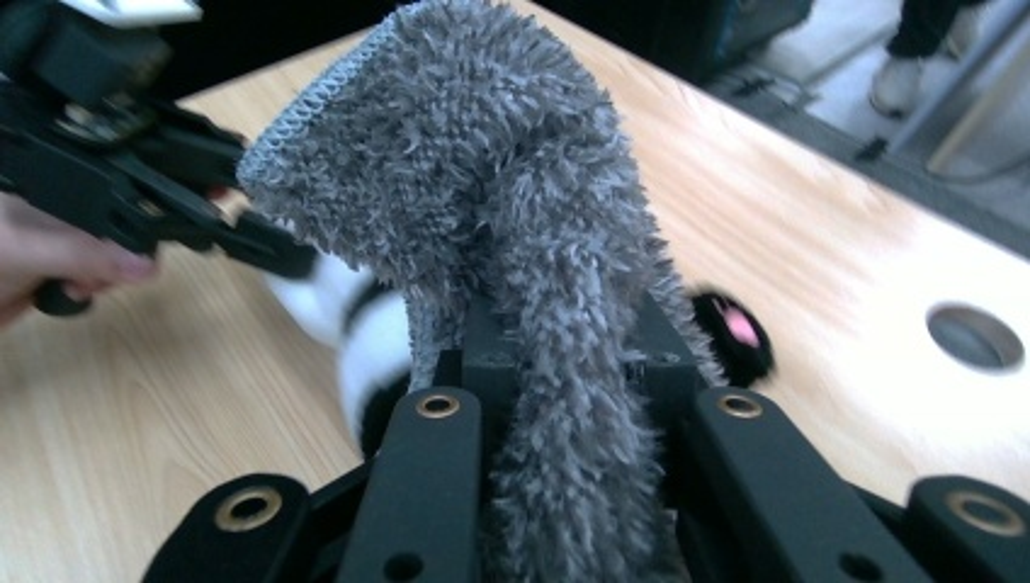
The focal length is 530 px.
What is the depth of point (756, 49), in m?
1.714
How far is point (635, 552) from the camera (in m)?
0.071
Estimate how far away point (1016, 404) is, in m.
0.280
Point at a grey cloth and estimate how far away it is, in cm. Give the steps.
Location: (487, 193)
Edges: (359, 47), (657, 485)
Size in pixels = sqrt((657 - 359)^2 + (485 - 47)^2) = 530 px
Actual size ≈ 9.3 cm
Depth = focal length * actual size / size in pixels = 530 * 9.3 / 530 = 9.3 cm
